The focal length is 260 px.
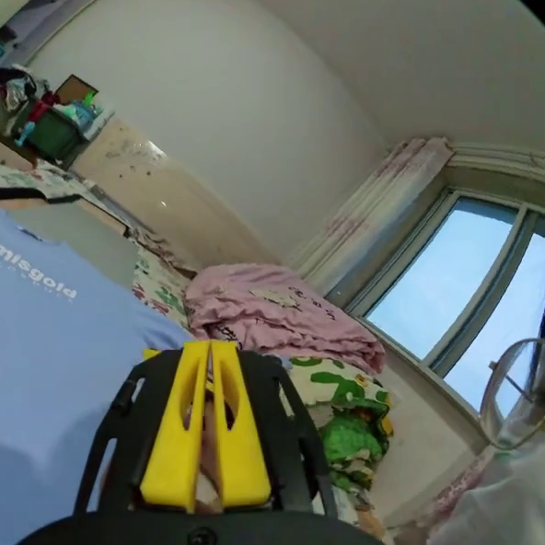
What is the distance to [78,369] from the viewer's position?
0.308 metres

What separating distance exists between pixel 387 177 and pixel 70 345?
266.6cm

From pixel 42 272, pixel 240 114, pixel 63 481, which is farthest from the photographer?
pixel 240 114

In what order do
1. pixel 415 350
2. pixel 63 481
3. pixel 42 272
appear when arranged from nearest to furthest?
1. pixel 63 481
2. pixel 42 272
3. pixel 415 350

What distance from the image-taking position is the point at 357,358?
1.128m

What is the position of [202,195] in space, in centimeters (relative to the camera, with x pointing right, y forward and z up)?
(-59.7, 230.0, 71.5)

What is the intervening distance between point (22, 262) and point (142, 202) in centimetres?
185.3

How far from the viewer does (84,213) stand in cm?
116.5

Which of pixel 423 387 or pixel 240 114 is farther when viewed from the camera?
pixel 240 114

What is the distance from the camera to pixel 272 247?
2684mm

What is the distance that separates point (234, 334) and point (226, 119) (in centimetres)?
213.2

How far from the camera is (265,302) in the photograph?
3.782 ft

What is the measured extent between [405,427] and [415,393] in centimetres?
20.0

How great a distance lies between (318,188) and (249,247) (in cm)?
96.7

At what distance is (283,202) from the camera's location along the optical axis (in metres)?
2.637

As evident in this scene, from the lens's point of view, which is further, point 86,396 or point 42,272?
point 42,272

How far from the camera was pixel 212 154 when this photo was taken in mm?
2274

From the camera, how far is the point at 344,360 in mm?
1080

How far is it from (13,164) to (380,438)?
2.734 meters

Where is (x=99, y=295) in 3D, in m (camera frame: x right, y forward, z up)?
(-0.436, 0.565, -0.043)

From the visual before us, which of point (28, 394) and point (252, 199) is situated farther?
point (252, 199)

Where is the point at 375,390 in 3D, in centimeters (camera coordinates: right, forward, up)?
(44.4, 97.2, -45.3)

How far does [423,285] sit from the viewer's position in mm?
1948
